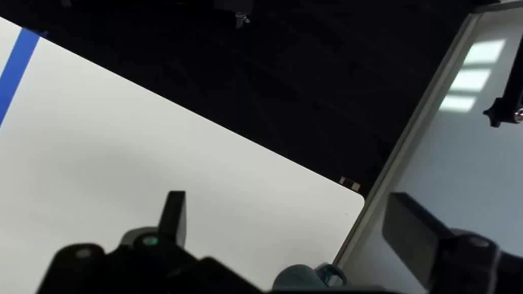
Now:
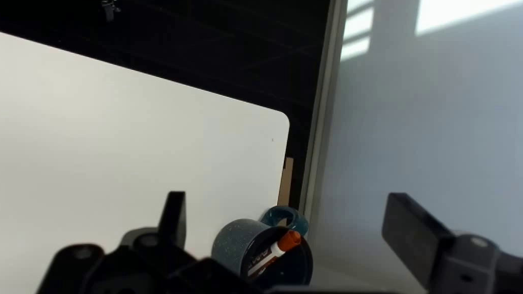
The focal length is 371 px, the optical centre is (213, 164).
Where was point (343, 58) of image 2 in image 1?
[442, 108]
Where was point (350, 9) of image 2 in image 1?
[467, 62]
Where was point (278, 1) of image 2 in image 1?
[397, 37]
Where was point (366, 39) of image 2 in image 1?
[472, 98]
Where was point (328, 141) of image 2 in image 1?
[399, 181]
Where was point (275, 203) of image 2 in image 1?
[332, 260]
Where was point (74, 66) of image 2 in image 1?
[224, 138]
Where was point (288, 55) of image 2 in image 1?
[388, 90]
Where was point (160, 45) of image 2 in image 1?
[273, 57]
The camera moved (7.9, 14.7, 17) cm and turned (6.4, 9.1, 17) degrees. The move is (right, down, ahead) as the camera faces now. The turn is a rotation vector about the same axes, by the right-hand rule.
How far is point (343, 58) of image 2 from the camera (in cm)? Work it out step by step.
Same point in image 1: (442, 108)
Lens distortion: small
With the camera's turn undone = (442, 108) rotated by (-6.4, -9.1, -17) degrees = (347, 102)
Disparity in y = 102 − 58 = 44 px
Pixels from centre = 102 − 164 = -62 px
Depth = (focal length × move down − pixels from centre × move ahead) ÷ disparity = (371 × 14.7 − (-62) × 17) ÷ 44 = (5453.7 − (-1054)) ÷ 44 = 6507.7 ÷ 44 = 147.9 cm
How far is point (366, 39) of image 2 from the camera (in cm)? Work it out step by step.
Same point in image 1: (472, 98)
Lens distortion: small
With the camera's turn undone = (472, 98) rotated by (-6.4, -9.1, -17) degrees = (368, 87)
Disparity in y = 87 − 39 = 48 px
Pixels from centre = 87 − 164 = -77 px
Depth = (focal length × move down − pixels from centre × move ahead) ÷ disparity = (371 × 14.7 − (-77) × 17) ÷ 48 = (5453.7 − (-1309)) ÷ 48 = 6762.7 ÷ 48 = 140.9 cm
